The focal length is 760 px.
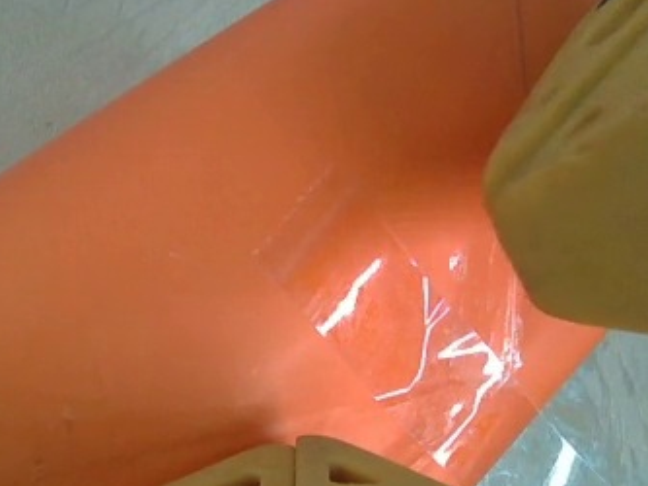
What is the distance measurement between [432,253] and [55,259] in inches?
2.00

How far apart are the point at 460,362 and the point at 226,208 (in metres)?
0.040

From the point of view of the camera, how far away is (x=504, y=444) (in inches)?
4.41

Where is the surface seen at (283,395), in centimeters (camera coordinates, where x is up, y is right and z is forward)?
(-1.9, -0.5, 9.5)

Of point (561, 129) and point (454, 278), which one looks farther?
point (454, 278)

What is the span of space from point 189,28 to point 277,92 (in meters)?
0.175

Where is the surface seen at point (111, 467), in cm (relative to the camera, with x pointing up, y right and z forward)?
(-2.5, -2.4, 8.6)

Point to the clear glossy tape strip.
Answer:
(421, 329)

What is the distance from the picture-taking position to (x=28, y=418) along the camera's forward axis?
3.25 inches

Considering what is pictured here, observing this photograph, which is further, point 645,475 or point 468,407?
point 645,475

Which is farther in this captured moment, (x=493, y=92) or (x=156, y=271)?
(x=493, y=92)

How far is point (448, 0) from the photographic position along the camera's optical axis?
0.387 ft

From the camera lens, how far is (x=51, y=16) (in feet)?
0.782

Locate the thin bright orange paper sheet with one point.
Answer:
[121, 282]

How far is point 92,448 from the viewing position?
0.085m

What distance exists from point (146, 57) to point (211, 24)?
1.11 inches

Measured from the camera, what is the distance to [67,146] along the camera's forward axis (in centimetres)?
9.1

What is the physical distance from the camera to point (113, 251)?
0.088 metres

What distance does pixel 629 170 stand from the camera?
7.0 cm
